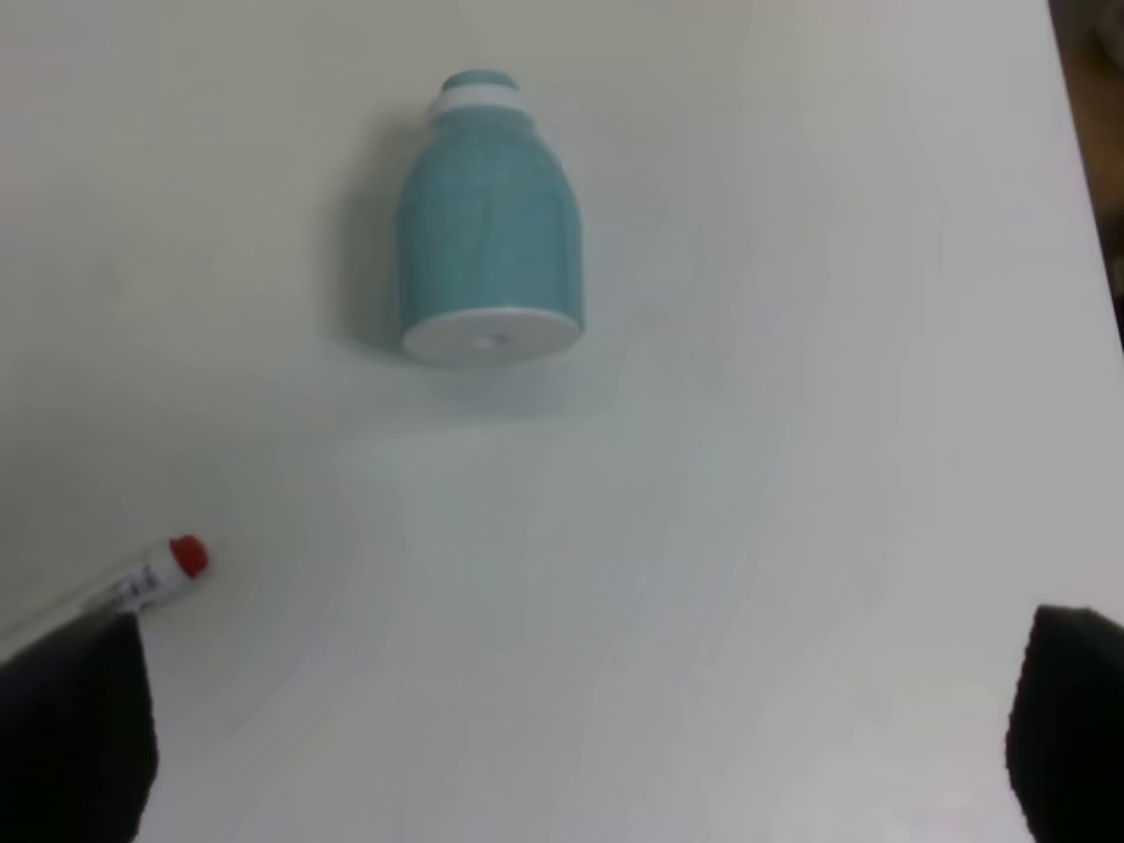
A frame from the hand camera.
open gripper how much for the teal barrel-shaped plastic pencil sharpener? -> 5.7 cm.
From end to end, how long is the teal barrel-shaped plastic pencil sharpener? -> 9.4 cm.
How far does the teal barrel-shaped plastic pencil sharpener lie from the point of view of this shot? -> 31.7 cm.
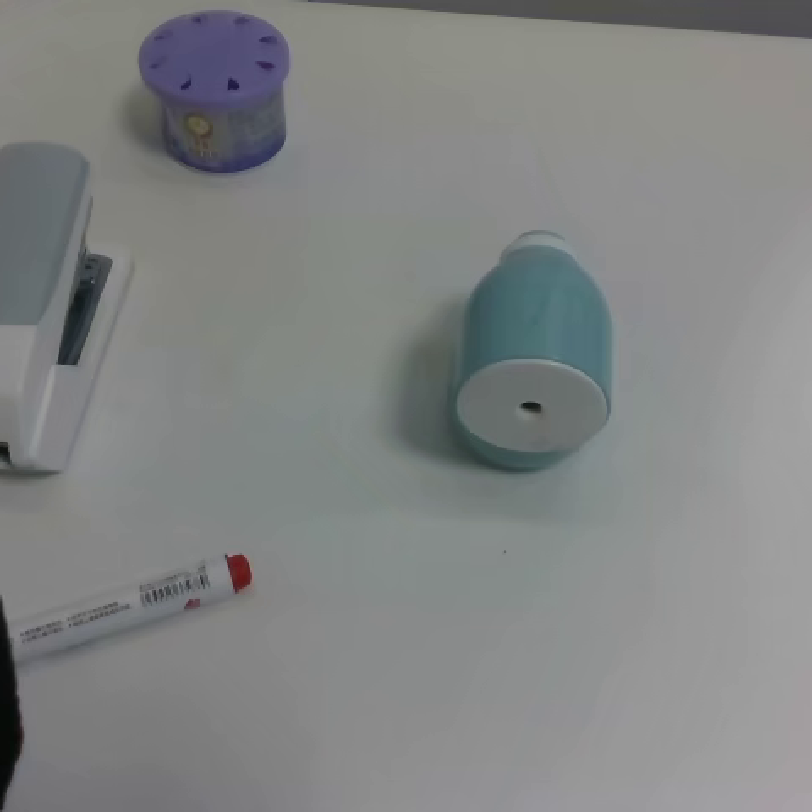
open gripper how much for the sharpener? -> 5.8 cm.
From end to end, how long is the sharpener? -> 10.0 cm.
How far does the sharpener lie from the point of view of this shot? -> 37.1 cm.
